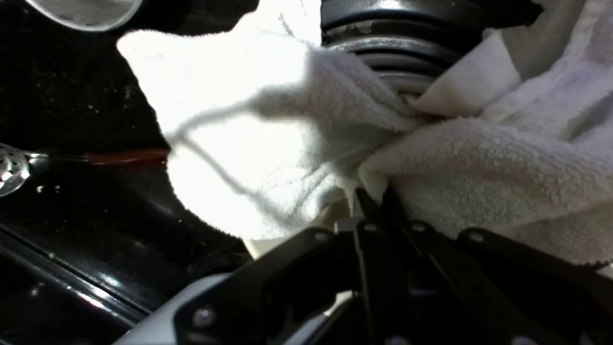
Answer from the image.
Input: I want to know how far pixel (113, 152) is from the camera. Measure in centimetres. Leave out the unit.
Output: 32.3
Input: What's the as-the-crow-flies distance from pixel (268, 100) to pixel (43, 260)? Measure in centimetres. Leave out the unit.
Output: 45.9
Input: Is it pixel (503, 304) or pixel (524, 252) that's closer to the camera?
Output: pixel (503, 304)
Input: Compute the depth difference, pixel (387, 65) minus pixel (268, 100). Measure in centimetres. Leave out the unit.
Output: 4.5
Input: Let me know whether pixel (43, 260) is farther from the camera than 100 centimeters. True or false?
Output: false
Input: Is it more than 11 centimeters from the camera to pixel (296, 121)? True or false?
Output: true
